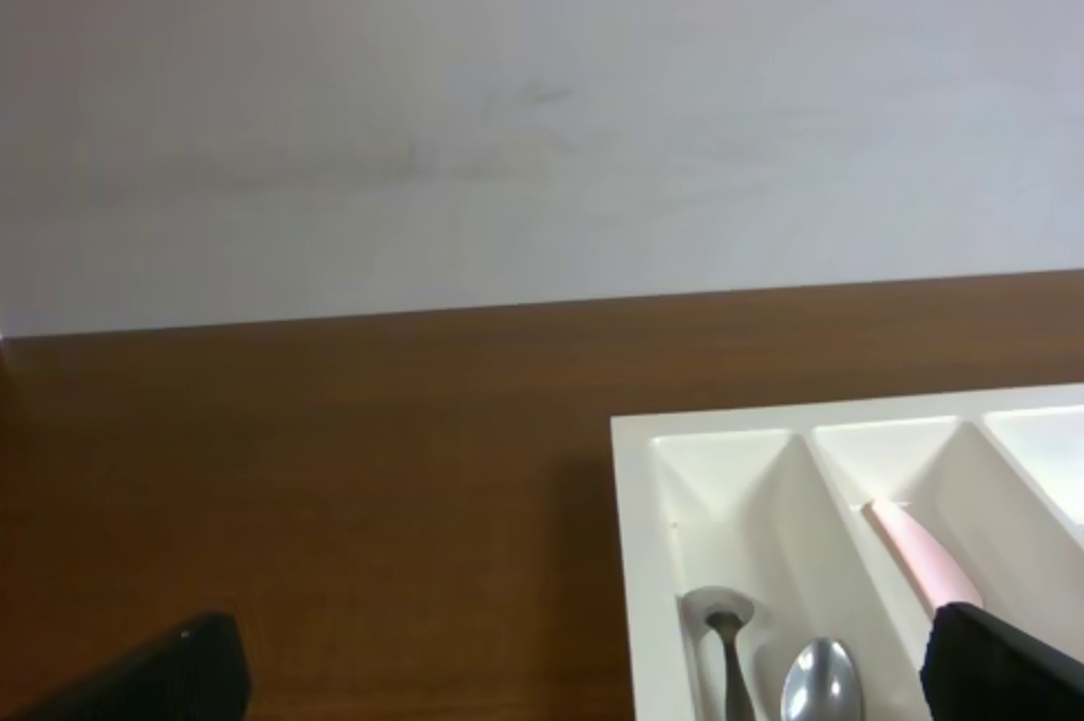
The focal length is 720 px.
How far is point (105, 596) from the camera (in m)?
0.35
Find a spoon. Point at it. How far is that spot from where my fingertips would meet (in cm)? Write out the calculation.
Where the fingertips would meet: pixel (584, 645), depth ≈ 9.5 cm
Spoon: pixel (821, 699), depth ≈ 25.4 cm
Ahead = object depth − fingertip depth = 25.4 − 9.5 = 15.9 cm
Right of the fingertips ≈ 8.3 cm
Down from the fingertips ≈ 7.6 cm
Total distance = √(ahead² + right² + down²) = √(15.9² + 8.3² + 7.6²) = 19.5 cm
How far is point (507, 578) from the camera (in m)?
0.34
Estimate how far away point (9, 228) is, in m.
0.58
